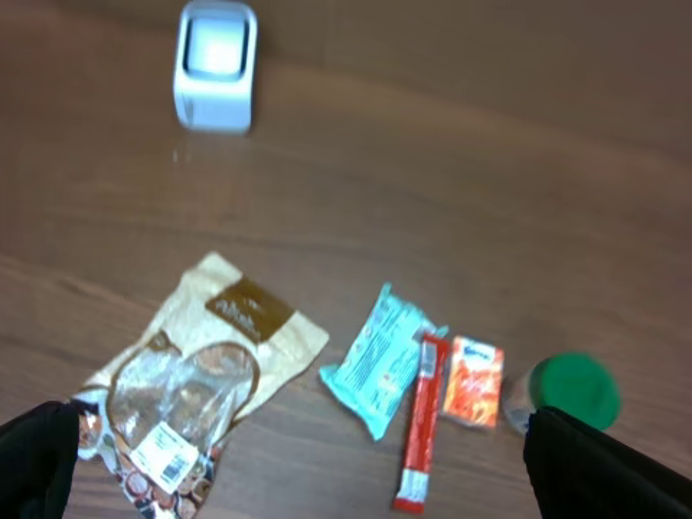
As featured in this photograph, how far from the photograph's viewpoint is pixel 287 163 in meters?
0.561

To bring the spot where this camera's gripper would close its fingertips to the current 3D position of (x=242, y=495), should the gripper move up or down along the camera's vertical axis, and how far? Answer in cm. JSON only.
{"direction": "down", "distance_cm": 17.5}

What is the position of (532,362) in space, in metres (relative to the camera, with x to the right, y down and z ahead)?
(0.189, 0.105, 0.496)

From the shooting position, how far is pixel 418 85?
0.639 m

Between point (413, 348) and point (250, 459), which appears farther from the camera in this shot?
point (413, 348)

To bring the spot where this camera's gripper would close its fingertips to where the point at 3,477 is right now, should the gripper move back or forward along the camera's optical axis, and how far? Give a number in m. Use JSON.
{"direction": "back", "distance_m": 0.026}

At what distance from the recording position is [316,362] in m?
0.466

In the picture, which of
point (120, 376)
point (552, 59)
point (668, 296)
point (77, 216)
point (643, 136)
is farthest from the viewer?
point (552, 59)

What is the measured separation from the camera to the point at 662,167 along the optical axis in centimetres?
62.9

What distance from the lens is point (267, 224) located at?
52.3 cm

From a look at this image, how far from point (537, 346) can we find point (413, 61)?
16.15 inches

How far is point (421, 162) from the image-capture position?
1.924ft

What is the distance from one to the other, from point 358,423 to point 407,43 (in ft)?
1.702

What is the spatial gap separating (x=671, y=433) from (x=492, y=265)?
23.1 centimetres

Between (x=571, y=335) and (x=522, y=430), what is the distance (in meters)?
0.127

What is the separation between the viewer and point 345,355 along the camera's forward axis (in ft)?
1.550

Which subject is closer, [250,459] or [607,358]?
[250,459]

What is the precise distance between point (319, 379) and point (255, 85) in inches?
15.30

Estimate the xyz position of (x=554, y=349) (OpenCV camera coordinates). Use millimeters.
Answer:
(215, 94, 505)

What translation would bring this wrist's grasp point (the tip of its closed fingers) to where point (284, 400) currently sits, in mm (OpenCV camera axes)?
(-51, 101, 352)

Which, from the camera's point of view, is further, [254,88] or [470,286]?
[254,88]

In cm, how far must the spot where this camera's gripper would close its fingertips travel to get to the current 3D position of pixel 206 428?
34.8

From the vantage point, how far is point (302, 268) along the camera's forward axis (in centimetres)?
50.7

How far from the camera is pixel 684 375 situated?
51.2 centimetres

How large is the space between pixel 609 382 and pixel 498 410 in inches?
4.09

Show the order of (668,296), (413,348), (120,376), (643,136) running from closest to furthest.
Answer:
1. (120,376)
2. (413,348)
3. (668,296)
4. (643,136)

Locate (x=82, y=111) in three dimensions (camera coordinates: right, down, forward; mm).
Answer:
(-331, -186, 557)
